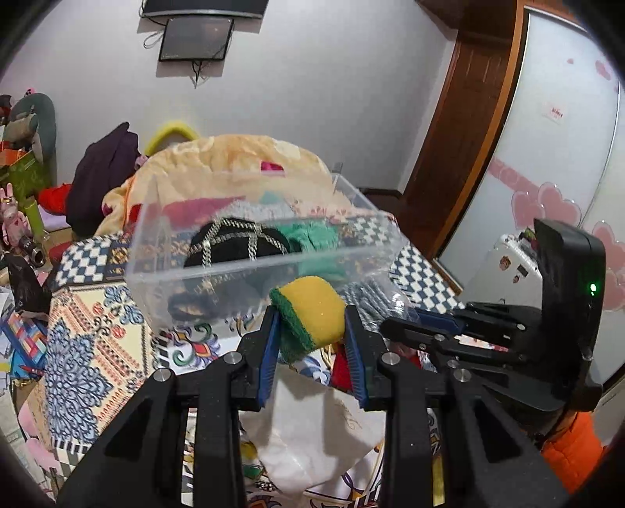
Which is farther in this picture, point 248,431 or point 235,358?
point 248,431

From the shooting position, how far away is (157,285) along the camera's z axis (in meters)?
0.138

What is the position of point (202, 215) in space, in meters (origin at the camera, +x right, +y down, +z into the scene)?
(-0.144, -0.049, 0.288)

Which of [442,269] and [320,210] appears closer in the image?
[320,210]

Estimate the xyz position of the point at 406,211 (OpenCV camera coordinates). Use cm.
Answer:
(95.4, -42.4, 230.4)

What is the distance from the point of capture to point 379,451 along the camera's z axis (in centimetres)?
13.9

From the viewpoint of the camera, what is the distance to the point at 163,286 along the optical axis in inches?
5.59

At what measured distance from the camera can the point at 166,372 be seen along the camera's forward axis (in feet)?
0.213

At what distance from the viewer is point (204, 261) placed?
210mm

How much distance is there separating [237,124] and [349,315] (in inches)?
62.79

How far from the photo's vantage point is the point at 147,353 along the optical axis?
0.159 metres

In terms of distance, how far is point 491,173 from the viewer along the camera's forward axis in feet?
3.393

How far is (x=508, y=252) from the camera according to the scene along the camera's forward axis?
0.672 meters

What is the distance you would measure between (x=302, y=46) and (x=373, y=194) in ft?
5.113

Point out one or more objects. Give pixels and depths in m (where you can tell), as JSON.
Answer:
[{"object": "green cloth", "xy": [313, 239], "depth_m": 0.277}, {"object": "clear plastic bin", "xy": [156, 249]}, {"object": "white cloth", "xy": [313, 422], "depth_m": 0.124}, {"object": "peach blanket", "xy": [241, 156], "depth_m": 0.735}]

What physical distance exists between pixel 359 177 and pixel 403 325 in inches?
84.36

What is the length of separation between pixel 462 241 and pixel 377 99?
4.259ft
